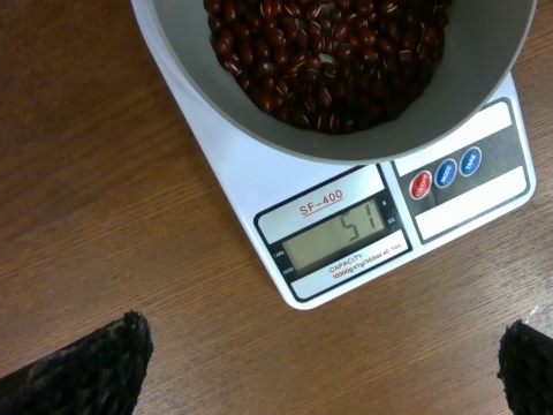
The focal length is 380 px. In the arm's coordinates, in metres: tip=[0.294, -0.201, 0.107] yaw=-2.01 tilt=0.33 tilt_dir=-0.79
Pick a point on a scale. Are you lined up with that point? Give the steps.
Scale: at (340, 220)
Going straight down, the gripper lands at: (307, 246)
Offset right in the picture ≈ 0.017 m
Offset up in the picture ≈ 0.013 m
Picture right, in the arm's axes = (cos(yaw), sin(yaw)) = (cos(-2.01), sin(-2.01)) = (-0.425, -0.905)
Picture up, in the arm's axes = (-sin(yaw), cos(yaw)) = (0.905, -0.425)
Move = offset right × picture right + offset up × picture up = 0.017 × (-0.425, -0.905) + 0.013 × (0.905, -0.425) = (0.005, -0.021) m
Target = tip + move = (0.294, -0.201) + (0.005, -0.021) = (0.299, -0.222) m
Distance to move = √(0.005² + (-0.021)²) = 0.022 m
Lined up (within 0.02 m)? 0.022 ≥ 0.02, so no
